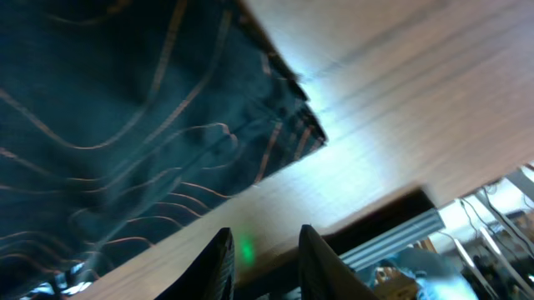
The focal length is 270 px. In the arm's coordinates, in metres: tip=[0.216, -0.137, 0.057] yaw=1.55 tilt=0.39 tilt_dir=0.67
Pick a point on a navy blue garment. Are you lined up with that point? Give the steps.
Navy blue garment: at (156, 116)
Spot straight below the gripper: (232, 130)
Gap right in the picture ≈ -0.035 m
Gap up in the picture ≈ 0.015 m
Picture right, in the arm's axes = (cos(yaw), sin(yaw)) = (cos(1.55), sin(1.55)) = (0.021, 1.000)
Picture up, in the arm's axes = (-sin(yaw), cos(yaw)) = (-1.000, 0.021)
Move = gap right × picture right + gap up × picture up = -0.035 × (0.021, 1.000) + 0.015 × (-1.000, 0.021) = (-0.016, -0.035) m
Target = tip + move = (0.216, -0.137) + (-0.016, -0.035) = (0.200, -0.172) m
Distance to move = √((-0.016)² + (-0.035)²) = 0.038 m
Lined up (within 0.02 m)? 0.038 ≥ 0.02, so no
